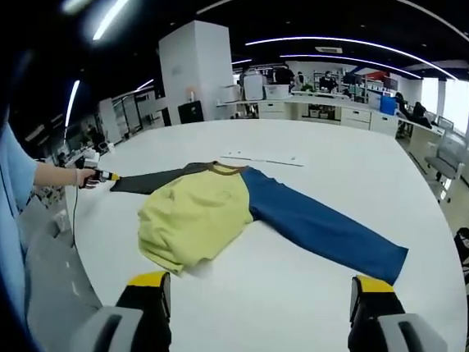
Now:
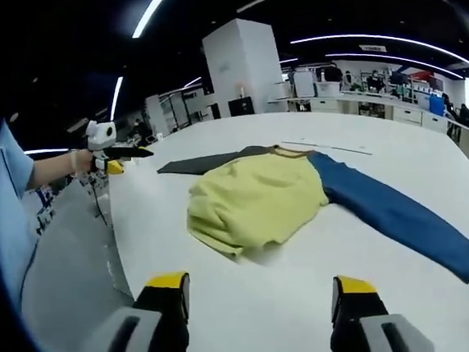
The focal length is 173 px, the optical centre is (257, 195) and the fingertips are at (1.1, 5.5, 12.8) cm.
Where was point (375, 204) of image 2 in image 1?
[296, 220]
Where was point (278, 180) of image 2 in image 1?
[211, 200]
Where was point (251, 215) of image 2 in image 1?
[187, 236]
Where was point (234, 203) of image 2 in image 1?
[173, 226]
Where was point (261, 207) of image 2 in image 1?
[196, 228]
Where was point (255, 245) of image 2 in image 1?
[190, 263]
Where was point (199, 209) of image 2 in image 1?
[146, 233]
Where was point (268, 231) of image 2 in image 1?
[200, 251]
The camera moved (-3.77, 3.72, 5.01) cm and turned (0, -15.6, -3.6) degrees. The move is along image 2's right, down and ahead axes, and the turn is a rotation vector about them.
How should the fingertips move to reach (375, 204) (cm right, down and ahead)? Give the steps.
In image 1: (296, 220)
Lens distortion: too large to triangulate
Depth by eye: about 22.5 cm
Right of the camera: about 18.2 cm
Down from the camera: about 1.4 cm
Offset = (right, down, depth) - fingertips = (18.2, 1.4, 22.5) - (1.1, 5.5, 12.8) = (17.1, -4.1, 9.7) cm
If I closed now, would that point be between the fingertips? no
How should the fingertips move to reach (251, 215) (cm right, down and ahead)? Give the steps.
In image 1: (187, 236)
Lens distortion: too large to triangulate
Depth by eye: about 25.9 cm
Right of the camera = (x - centre x) * depth / focal length = (251 - 257) * 25.9 / 173 = -0.9 cm
Down from the camera = (y - centre y) * depth / focal length = (215 - 195) * 25.9 / 173 = 3.0 cm
Offset = (right, down, depth) - fingertips = (-0.9, 3.0, 25.9) - (1.1, 5.5, 12.8) = (-2.0, -2.5, 13.1) cm
If I closed now, would that point be between the fingertips? no
